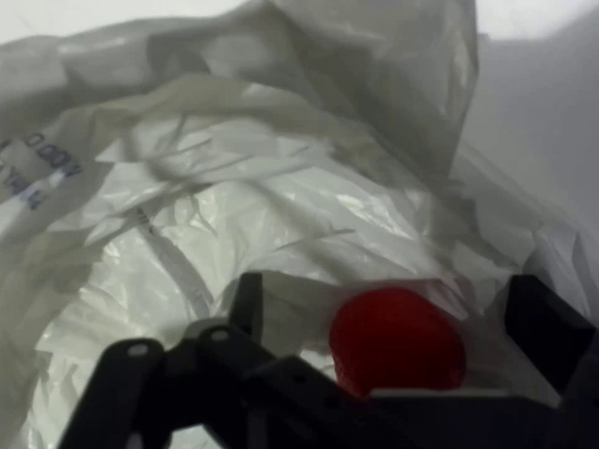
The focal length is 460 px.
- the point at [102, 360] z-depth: 10.4 centimetres
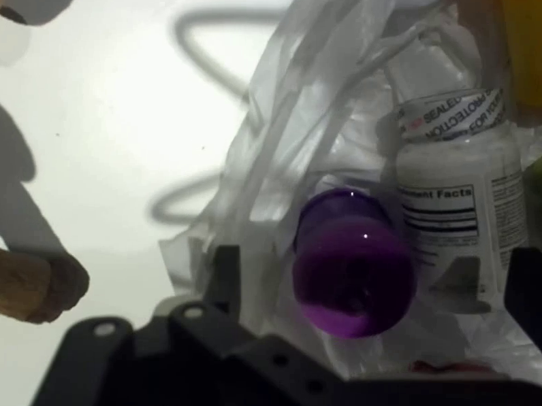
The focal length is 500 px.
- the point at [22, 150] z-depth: 23.3 centimetres
